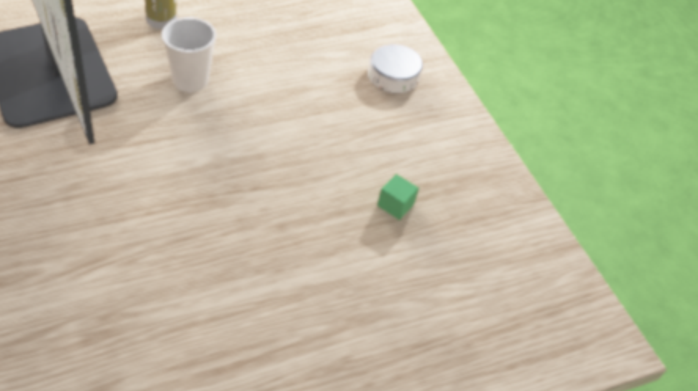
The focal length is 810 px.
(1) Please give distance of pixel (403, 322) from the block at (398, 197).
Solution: ~0.175 metres
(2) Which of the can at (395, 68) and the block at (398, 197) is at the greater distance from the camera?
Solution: The can
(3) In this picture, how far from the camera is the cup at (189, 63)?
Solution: ~1.188 metres
